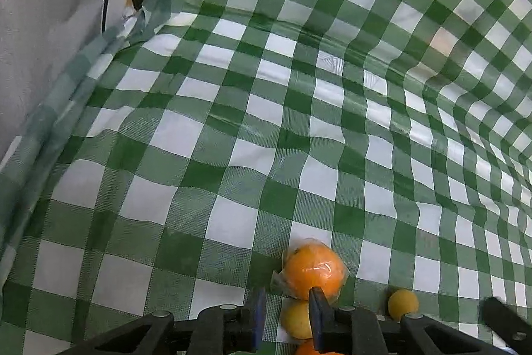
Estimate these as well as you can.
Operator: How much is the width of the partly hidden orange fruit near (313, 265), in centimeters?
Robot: About 4 cm.
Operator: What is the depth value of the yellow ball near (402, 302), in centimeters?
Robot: About 23 cm.
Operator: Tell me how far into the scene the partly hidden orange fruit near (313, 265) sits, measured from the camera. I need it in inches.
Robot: About 8 in.
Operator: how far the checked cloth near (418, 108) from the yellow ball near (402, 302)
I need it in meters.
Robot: About 0.26 m.
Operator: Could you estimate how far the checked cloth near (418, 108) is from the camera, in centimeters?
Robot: About 36 cm.
